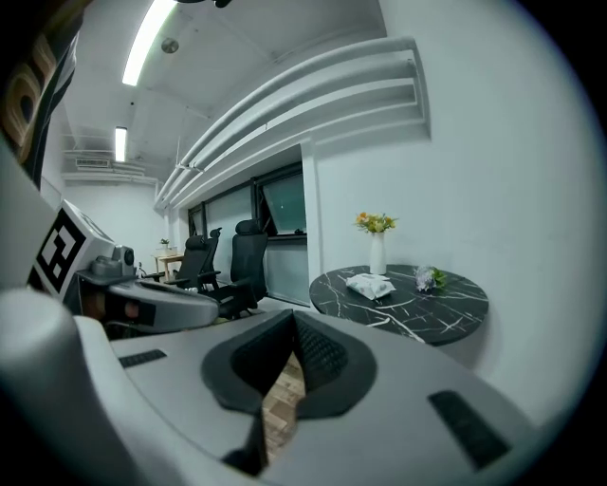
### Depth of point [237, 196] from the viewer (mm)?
2263 mm.

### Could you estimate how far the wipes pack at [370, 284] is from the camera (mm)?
About 503 mm from the camera.

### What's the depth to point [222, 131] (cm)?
I'd estimate 123.6 cm.

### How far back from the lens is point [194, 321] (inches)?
That's 4.3 in.

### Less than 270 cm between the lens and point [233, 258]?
yes

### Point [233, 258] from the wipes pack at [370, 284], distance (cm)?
I'd say 143.5 cm.

